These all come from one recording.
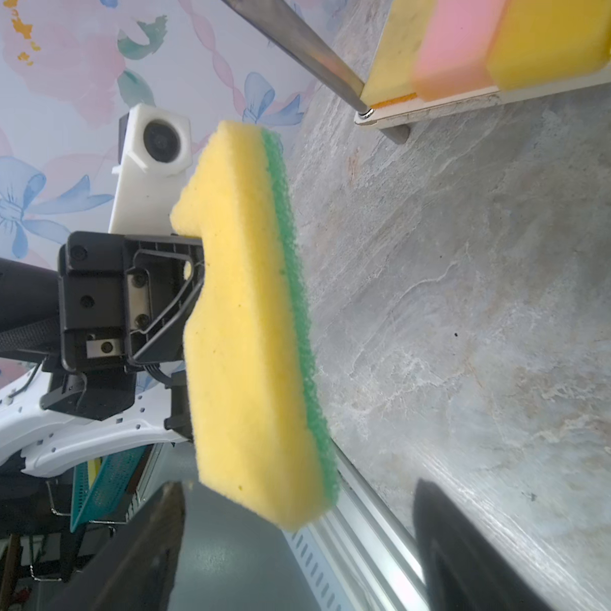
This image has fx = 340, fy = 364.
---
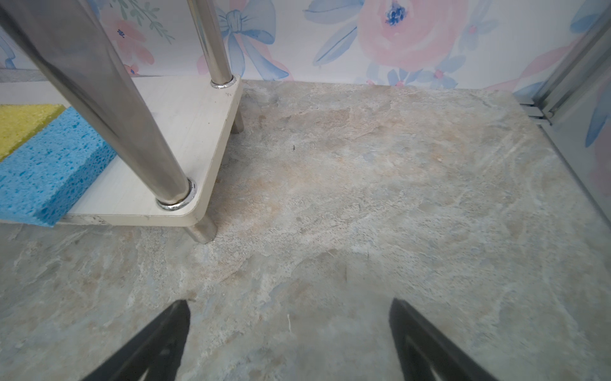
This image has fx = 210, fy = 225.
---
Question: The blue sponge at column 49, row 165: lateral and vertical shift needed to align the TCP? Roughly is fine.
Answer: left by 8 inches / up by 1 inch

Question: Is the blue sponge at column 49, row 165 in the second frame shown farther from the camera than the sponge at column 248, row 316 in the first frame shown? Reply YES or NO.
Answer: YES

